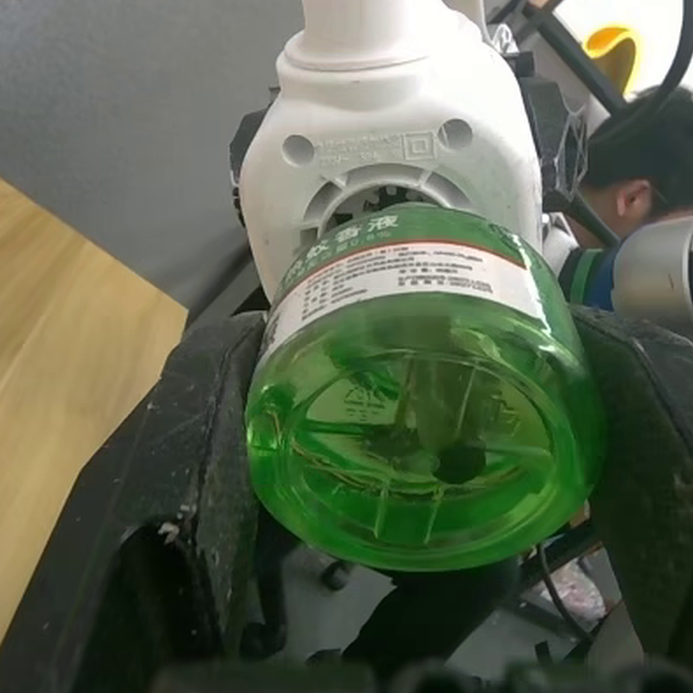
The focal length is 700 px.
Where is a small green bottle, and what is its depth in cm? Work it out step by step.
Position in the image: (427, 435)
Edges: (251, 388), (593, 388)
Size in pixels = 593 - 251 = 342 px
Physical size ≈ 3.9 cm
Distance = focal length · physical size / size in pixels = 700 · 3.9 / 342 = 8.0 cm
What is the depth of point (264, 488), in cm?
8.4
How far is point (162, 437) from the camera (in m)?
0.067
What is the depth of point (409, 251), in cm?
8.3
